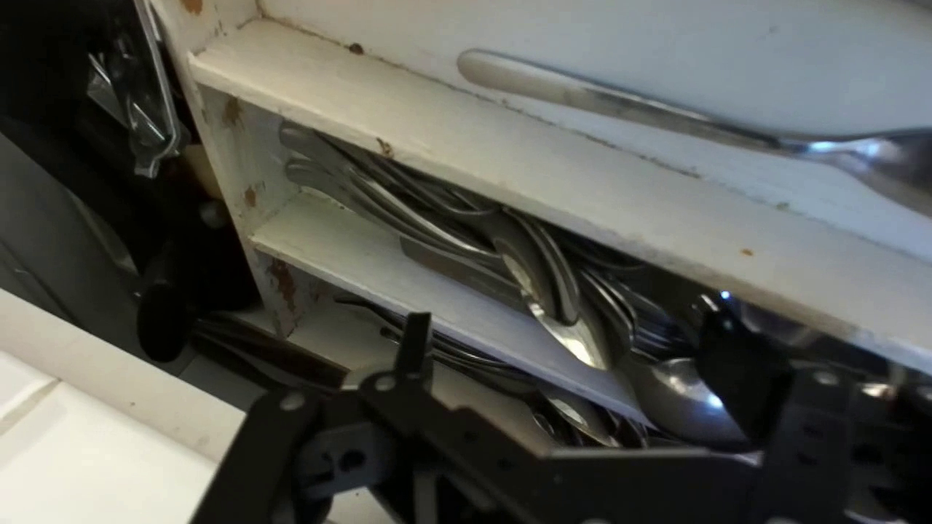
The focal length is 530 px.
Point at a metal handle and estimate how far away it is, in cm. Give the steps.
Pixel: (496, 71)
Endpoints: (457, 61), (779, 142)
Size in pixels = √((779 − 457)² + (142 − 61)²) = 332 px
Real size ≈ 9.7 cm
Distance = focal length × real size / size in pixels = 530 × 9.7 / 332 = 15.5 cm
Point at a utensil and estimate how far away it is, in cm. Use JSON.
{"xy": [885, 157], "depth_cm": 14.0}
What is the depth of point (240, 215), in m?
0.220
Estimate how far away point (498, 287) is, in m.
0.212
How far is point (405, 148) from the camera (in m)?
0.157
